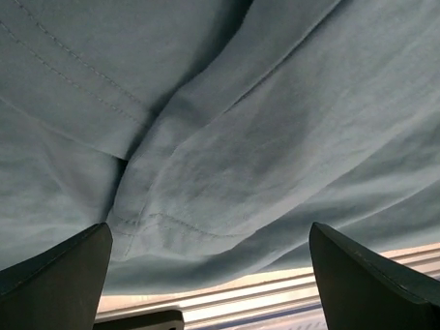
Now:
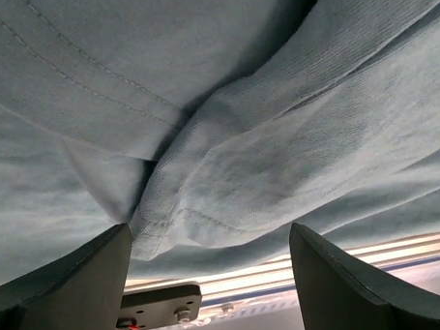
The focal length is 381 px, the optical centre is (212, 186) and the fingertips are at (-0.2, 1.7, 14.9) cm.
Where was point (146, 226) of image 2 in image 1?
[119, 223]
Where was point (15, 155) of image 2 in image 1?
out of view
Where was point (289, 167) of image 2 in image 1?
[249, 162]
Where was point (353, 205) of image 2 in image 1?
[324, 217]
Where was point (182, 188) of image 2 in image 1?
[153, 187]
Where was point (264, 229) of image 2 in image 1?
[237, 235]
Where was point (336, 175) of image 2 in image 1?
[292, 169]
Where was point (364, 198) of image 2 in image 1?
[333, 210]
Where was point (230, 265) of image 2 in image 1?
[208, 279]
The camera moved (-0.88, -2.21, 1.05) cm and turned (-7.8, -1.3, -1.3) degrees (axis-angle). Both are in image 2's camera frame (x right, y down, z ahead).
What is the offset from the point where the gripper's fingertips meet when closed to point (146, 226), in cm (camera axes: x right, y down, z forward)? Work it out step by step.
Match in image 1: (119, 223)
Lens distortion: small
Without the rotation = (119, 223) rotated by (7.8, 1.3, 1.3) degrees = (128, 169)
Parallax in y = 169 − 226 = -57 px
Pixels from centre = 169 − 186 = -17 px
Depth = (focal length × move down − pixels from centre × move ahead) ÷ parallax = (381 × (-2.21) − (-17) × 1.05) ÷ (-57) = (-842.01 − (-17.85)) ÷ (-57) = -824.16 ÷ (-57) = 14.5 cm
Right of the camera = (x − centre x) × depth ÷ focal length = (146 − 212) × 14.5 ÷ 381 = -2.5 cm
Down from the camera = (y − centre y) × depth ÷ focal length = (226 − 186) × 14.5 ÷ 381 = 1.5 cm
From the fingertips = (right, down, depth) − fingertips = (-2.5, 1.5, 14.5) − (-0.2, 1.7, 14.9) = (-2.3, -0.2, -0.4) cm
Between the fingers? maybe
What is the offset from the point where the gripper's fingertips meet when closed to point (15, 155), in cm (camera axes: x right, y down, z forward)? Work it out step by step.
Match in image 1: out of view, so can't triangulate
Estimated depth ≈ 14.2 cm
Right of the camera = (x − centre x) × depth ÷ focal length = (15 − 212) × 14.2 ÷ 381 = -7.3 cm
Down from the camera = (y − centre y) × depth ÷ focal length = (155 − 186) × 14.2 ÷ 381 = -1.2 cm
From the fingertips = (right, down, depth) − fingertips = (-7.3, -1.2, 14.2) − (-0.2, 1.7, 14.9) = (-7.1, -2.9, -0.7) cm
Between the fingers? no
